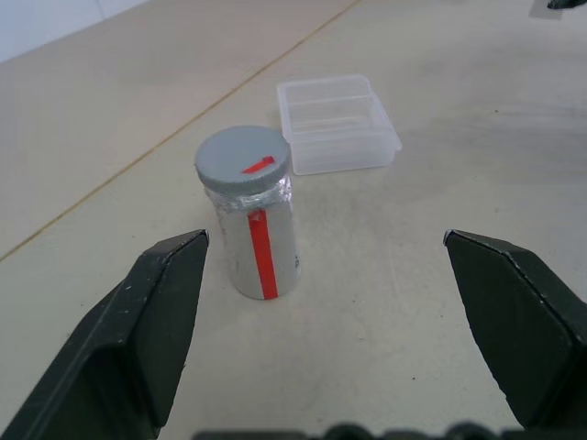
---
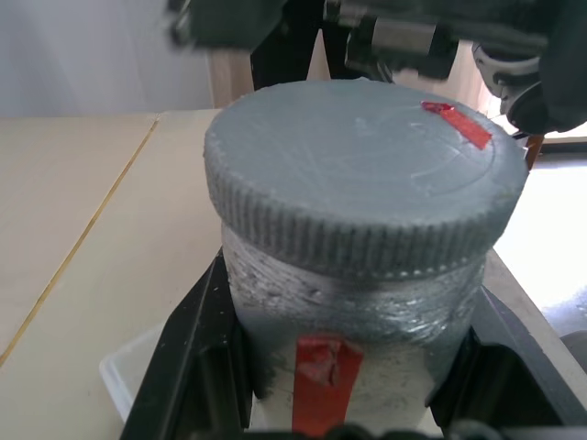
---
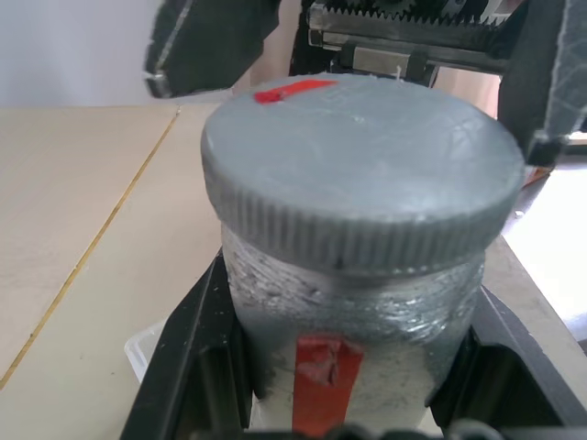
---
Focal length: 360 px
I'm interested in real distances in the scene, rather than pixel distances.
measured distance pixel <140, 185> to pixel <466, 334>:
427 millimetres
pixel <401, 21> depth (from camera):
93 millimetres
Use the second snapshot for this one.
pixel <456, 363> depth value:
64 millimetres
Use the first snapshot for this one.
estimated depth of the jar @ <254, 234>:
206 millimetres
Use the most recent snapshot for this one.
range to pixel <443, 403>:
68 millimetres
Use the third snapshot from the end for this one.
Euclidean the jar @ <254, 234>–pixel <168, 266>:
133 millimetres
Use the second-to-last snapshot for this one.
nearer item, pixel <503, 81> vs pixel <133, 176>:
pixel <503, 81>
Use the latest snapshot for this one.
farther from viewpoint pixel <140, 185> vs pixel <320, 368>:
pixel <140, 185>
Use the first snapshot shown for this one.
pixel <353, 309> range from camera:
241 millimetres
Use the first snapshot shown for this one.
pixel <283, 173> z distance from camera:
189 millimetres
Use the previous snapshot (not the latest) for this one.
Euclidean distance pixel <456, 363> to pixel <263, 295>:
38 millimetres
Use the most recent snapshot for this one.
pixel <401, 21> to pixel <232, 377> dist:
94 millimetres
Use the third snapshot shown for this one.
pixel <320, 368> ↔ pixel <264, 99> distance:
45 millimetres
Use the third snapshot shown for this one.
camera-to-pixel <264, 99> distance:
61 millimetres
